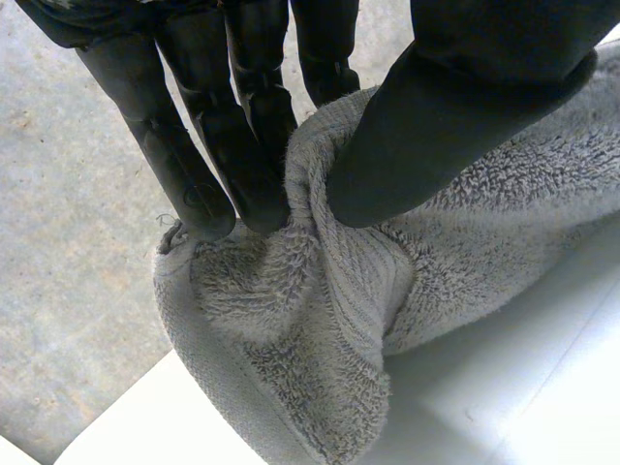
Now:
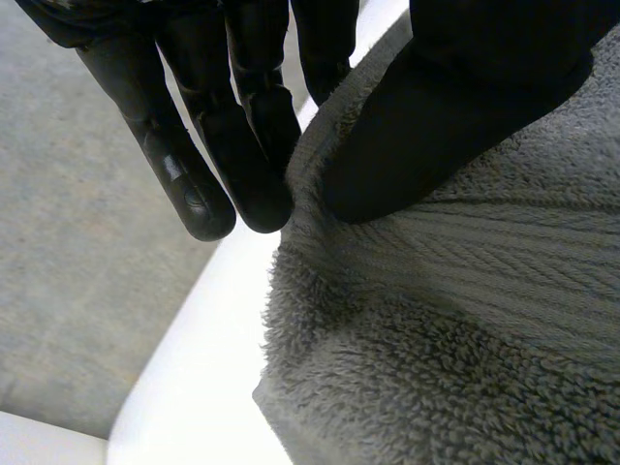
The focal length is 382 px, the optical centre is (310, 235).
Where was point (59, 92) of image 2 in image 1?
[123, 167]
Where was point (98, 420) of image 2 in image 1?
[47, 447]
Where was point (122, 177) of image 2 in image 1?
[147, 243]
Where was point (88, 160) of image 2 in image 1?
[125, 223]
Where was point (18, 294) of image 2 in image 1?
[29, 315]
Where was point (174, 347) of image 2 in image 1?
[138, 401]
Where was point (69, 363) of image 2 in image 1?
[44, 387]
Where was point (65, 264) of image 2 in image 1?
[75, 301]
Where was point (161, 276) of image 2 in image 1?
[149, 332]
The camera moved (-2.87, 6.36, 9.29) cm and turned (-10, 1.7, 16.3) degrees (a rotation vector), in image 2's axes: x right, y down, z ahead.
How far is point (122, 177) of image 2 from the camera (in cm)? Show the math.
Match in image 1: (147, 243)
Lens distortion: small
Without the rotation = (147, 243) rotated by (10, -1.7, -16.3) degrees = (133, 225)
Disparity in y = 225 - 177 = 48 px
Pixels from centre = 225 - 235 = -10 px
Depth = (focal length * move down - pixels from centre * move ahead) / disparity = (382 * 6.36 - (-10) * 9.29) / 48 = (2429.52 - (-92.9)) / 48 = 2522.42 / 48 = 52.6 cm
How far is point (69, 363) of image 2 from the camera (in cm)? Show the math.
Match in image 1: (44, 387)
Lens distortion: small
Without the rotation = (44, 387) rotated by (10, -1.7, -16.3) degrees = (88, 382)
Disparity in x = 88 - 69 = 19 px
Pixels from centre = 88 - 310 = -222 px
Depth = (focal length * move right - pixels from centre * move ahead) / disparity = (382 * (-2.87) - (-222) * 9.29) / 19 = (-1096.34 - (-2062.38)) / 19 = 966.04 / 19 = 50.8 cm
